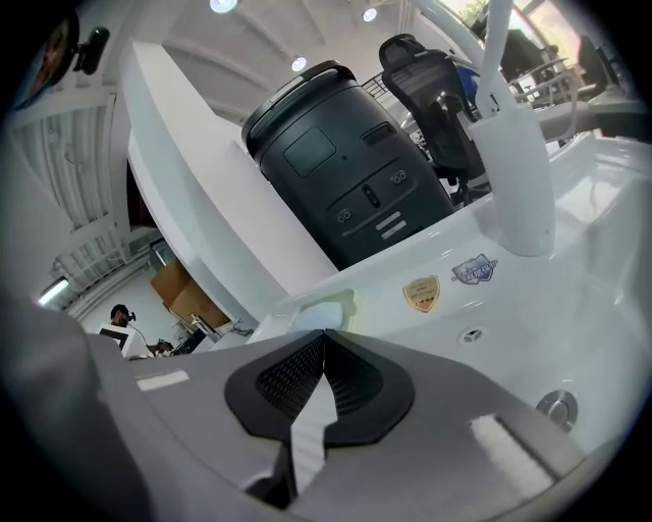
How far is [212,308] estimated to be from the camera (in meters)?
1.085

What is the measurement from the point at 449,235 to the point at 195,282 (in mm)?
1533

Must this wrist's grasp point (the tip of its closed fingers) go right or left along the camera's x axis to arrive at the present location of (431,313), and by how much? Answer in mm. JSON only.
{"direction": "right", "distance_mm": 100}

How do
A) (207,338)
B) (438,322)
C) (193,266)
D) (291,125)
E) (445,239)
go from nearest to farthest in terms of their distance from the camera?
(438,322) < (445,239) < (291,125) < (207,338) < (193,266)

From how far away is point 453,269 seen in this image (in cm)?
13.1

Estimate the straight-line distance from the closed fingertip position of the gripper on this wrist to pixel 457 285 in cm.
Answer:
13.0

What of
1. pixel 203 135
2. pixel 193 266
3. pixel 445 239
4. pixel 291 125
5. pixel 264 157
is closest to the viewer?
pixel 445 239

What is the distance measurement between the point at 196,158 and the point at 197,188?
8.7cm

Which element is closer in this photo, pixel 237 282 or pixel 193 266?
pixel 237 282

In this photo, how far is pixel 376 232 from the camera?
0.515 meters

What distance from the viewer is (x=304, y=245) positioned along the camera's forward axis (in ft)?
1.495

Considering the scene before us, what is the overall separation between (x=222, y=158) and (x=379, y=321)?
20.21 inches

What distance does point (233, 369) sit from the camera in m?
0.054

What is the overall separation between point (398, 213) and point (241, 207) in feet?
1.539

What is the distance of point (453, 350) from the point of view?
0.353ft

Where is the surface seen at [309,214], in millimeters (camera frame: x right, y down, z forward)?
(-64, -151, 527)

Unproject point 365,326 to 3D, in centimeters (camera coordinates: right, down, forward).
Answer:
(4.1, 7.5, 15.7)

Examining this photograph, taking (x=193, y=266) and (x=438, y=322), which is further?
(x=193, y=266)

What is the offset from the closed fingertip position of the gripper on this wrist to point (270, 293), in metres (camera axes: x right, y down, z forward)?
(-0.126, 0.029, 0.236)

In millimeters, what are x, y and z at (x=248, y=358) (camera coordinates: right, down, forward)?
(-40, 50, 64)

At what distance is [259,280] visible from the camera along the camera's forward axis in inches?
13.15

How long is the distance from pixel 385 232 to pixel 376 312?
0.404 metres

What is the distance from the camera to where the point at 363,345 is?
0.083 m

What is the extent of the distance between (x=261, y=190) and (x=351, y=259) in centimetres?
37.9

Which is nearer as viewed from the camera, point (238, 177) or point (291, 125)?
point (238, 177)

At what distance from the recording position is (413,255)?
0.173m

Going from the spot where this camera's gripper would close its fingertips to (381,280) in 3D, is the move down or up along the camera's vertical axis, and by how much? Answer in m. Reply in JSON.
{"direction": "up", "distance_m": 0.023}
